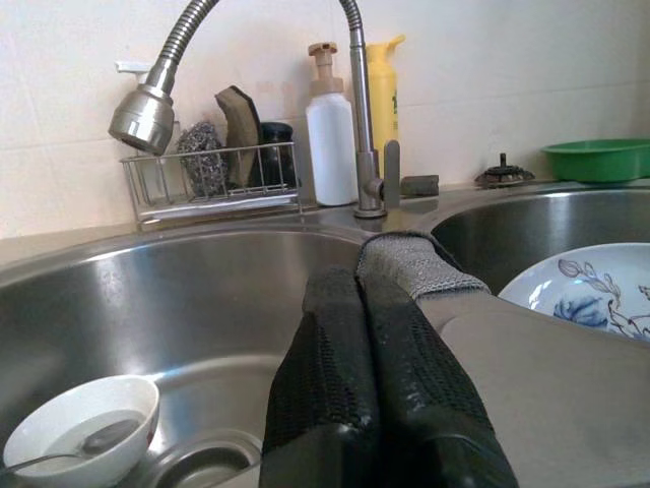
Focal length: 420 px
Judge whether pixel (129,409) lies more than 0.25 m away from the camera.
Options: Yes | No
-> Yes
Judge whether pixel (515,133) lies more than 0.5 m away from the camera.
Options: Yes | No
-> Yes
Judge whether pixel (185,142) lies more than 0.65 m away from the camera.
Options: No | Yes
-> No
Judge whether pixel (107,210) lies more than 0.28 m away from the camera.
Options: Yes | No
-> Yes
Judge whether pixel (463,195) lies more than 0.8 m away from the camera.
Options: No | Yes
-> No
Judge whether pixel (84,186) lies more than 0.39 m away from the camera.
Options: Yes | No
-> Yes
